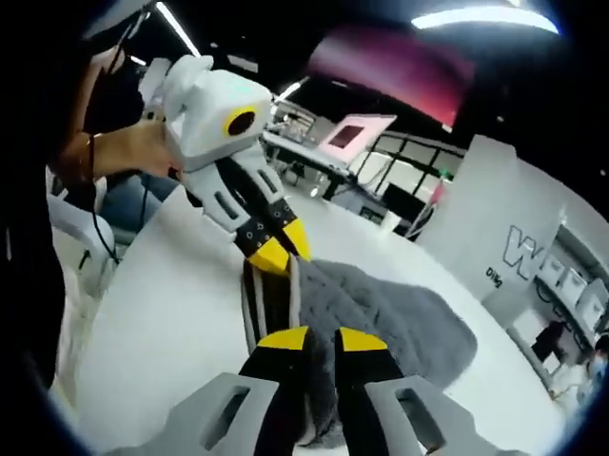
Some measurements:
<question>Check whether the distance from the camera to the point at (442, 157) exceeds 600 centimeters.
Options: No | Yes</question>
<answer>No</answer>
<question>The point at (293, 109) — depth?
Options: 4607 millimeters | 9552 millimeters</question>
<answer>4607 millimeters</answer>
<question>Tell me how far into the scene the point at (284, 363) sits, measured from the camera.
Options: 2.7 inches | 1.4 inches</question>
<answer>2.7 inches</answer>
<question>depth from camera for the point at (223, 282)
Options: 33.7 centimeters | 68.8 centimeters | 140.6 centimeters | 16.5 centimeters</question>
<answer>16.5 centimeters</answer>
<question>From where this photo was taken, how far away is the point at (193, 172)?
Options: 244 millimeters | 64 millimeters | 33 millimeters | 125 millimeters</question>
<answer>125 millimeters</answer>
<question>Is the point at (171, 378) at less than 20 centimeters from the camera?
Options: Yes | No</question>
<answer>Yes</answer>
